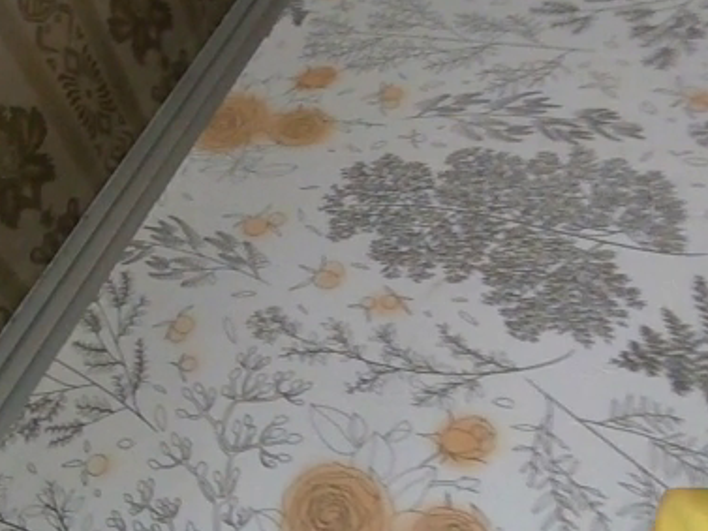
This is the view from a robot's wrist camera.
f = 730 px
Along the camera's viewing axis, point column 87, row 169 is 43 cm out.
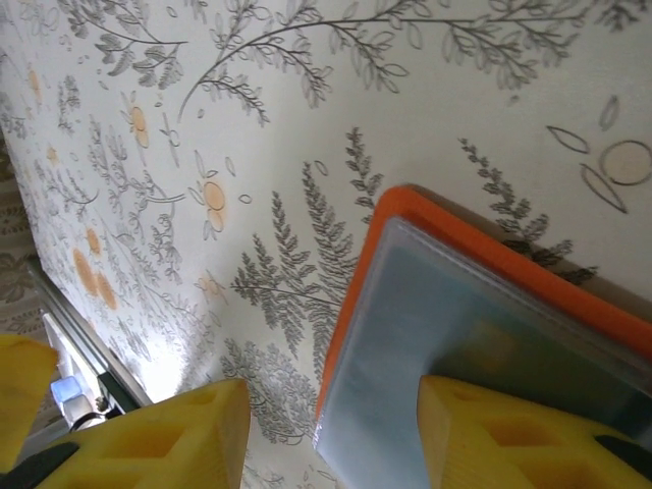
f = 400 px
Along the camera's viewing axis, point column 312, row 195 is 12 cm out.
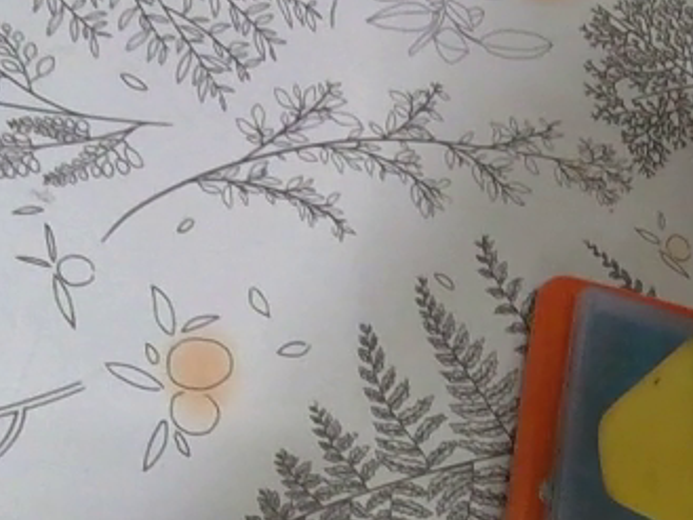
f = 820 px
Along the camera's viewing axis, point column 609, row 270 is 20 cm out.
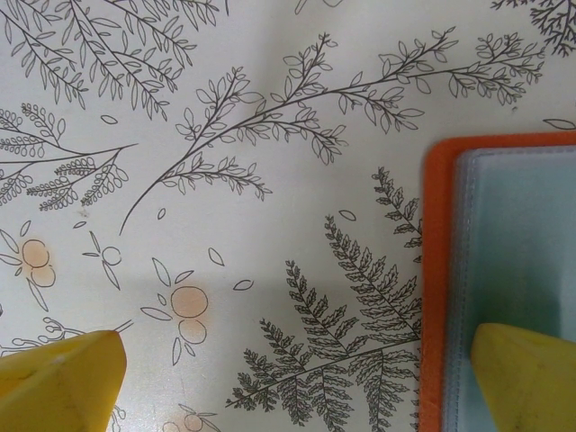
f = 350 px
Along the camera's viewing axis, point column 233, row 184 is 11 cm out.
